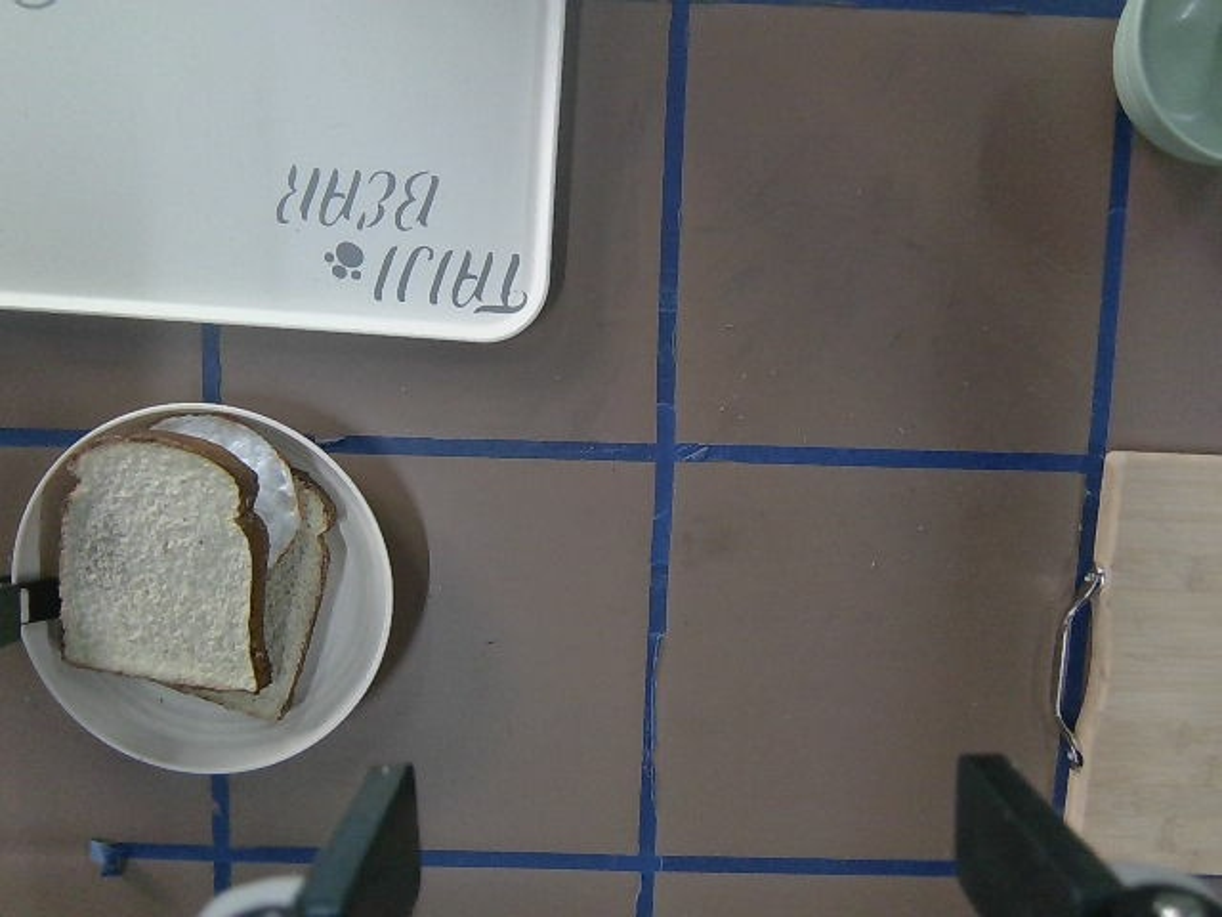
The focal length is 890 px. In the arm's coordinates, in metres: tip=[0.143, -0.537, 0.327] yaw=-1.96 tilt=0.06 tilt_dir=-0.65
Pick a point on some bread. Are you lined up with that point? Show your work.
Bread: pixel (163, 539)
Spot straight below the gripper: (630, 531)
Gap right in the picture ≈ -0.235 m
Gap up in the picture ≈ 0.007 m
Picture right, in the arm's axes = (cos(yaw), sin(yaw)) = (cos(-1.96), sin(-1.96)) = (-0.379, -0.925)
Picture up, in the arm's axes = (-sin(yaw), cos(yaw)) = (0.925, -0.379)
Move = gap right × picture right + gap up × picture up = -0.235 × (-0.379, -0.925) + 0.007 × (0.925, -0.379) = (0.096, 0.215) m
Goal = tip + move = (0.143, -0.537) + (0.096, 0.215) = (0.239, -0.322) m
Length of the move = √(0.096² + 0.215²) = 0.235 m
Lined up (within 0.02 m)? 0.235 ≥ 0.02, so no
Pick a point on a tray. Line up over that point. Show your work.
Tray: pixel (281, 163)
Spot straight below the gripper: (630, 531)
Gap right in the picture ≈ -0.178 m
Gap up in the picture ≈ 0.199 m
Picture right, in the arm's axes = (cos(yaw), sin(yaw)) = (cos(-1.96), sin(-1.96)) = (-0.379, -0.925)
Picture up, in the arm's axes = (-sin(yaw), cos(yaw)) = (0.925, -0.379)
Move = gap right × picture right + gap up × picture up = -0.178 × (-0.379, -0.925) + 0.199 × (0.925, -0.379) = (0.252, 0.089) m
Goal = tip + move = (0.143, -0.537) + (0.252, 0.089) = (0.395, -0.448) m
Length of the move = √(0.252² + 0.089²) = 0.267 m
Lined up already (within 0.02 m)? 0.267 ≥ 0.02, so no
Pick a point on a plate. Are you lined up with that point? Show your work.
Plate: pixel (172, 730)
Spot straight below the gripper: (630, 531)
Gap right in the picture ≈ -0.254 m
Gap up in the picture ≈ -0.103 m
Picture right, in the arm's axes = (cos(yaw), sin(yaw)) = (cos(-1.96), sin(-1.96)) = (-0.379, -0.925)
Picture up, in the arm's axes = (-sin(yaw), cos(yaw)) = (0.925, -0.379)
Move = gap right × picture right + gap up × picture up = -0.254 × (-0.379, -0.925) + (-0.103) × (0.925, -0.379) = (0.001, 0.274) m
Goal = tip + move = (0.143, -0.537) + (0.001, 0.274) = (0.144, -0.263) m
Length of the move = √(0.001² + 0.274²) = 0.274 m
Lined up (within 0.02 m)? 0.274 ≥ 0.02, so no
